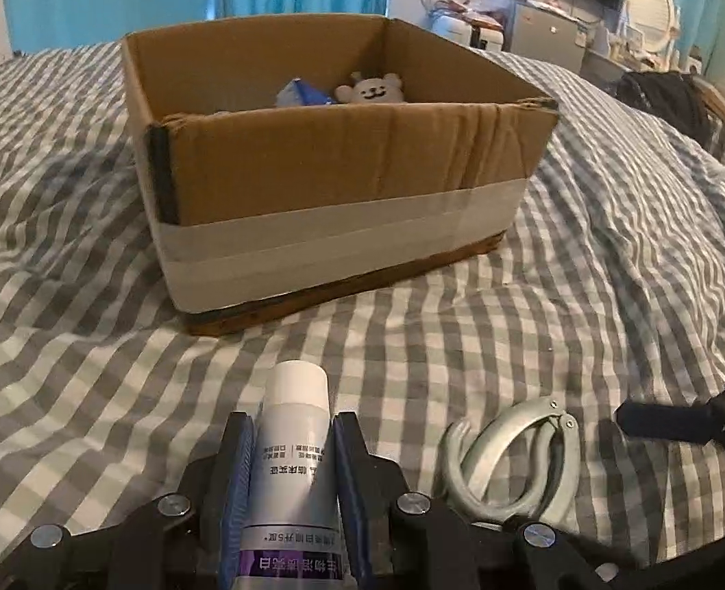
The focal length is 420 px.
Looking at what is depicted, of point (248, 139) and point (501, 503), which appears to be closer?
point (248, 139)

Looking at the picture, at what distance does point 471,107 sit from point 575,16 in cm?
239.2

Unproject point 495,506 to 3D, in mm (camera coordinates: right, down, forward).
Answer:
(55, 80, 144)

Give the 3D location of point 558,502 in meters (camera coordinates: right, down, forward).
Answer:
(0.084, 0.081, 0.144)

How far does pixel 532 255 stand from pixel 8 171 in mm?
411

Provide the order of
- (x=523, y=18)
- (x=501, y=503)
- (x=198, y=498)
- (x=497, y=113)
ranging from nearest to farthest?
1. (x=198, y=498)
2. (x=501, y=503)
3. (x=497, y=113)
4. (x=523, y=18)

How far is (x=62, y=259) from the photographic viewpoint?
184 millimetres

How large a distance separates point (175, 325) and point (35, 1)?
100.5 cm

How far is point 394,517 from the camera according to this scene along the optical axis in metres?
0.076

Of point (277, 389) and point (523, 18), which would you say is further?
point (523, 18)

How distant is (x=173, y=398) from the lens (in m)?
0.153

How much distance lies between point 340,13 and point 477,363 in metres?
0.270

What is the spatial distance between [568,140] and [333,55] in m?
0.256

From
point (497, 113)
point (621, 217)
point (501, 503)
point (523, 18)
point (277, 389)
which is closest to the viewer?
point (277, 389)

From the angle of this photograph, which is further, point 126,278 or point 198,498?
point 126,278

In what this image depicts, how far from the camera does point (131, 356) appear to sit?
152 millimetres

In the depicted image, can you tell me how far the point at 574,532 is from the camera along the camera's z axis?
0.136 m

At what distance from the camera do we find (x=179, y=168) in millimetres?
120

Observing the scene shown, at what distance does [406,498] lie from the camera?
8.1 cm

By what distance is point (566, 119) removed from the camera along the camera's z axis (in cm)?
41.2

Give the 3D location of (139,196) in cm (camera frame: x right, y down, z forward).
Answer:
(-13.5, -6.3, 22.8)

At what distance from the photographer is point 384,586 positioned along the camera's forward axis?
64mm

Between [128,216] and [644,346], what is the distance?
1.029ft
